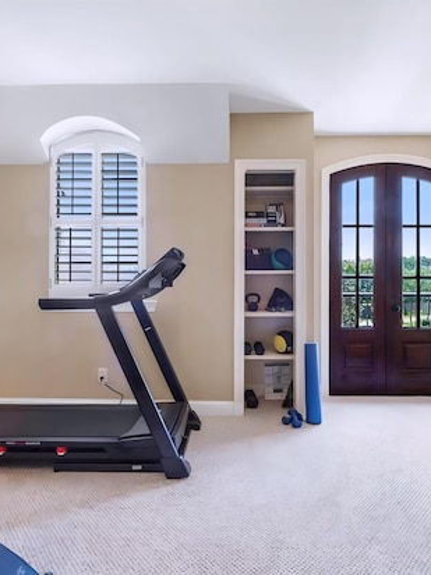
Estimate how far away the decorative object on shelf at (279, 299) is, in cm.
364.6
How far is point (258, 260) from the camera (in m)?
3.676
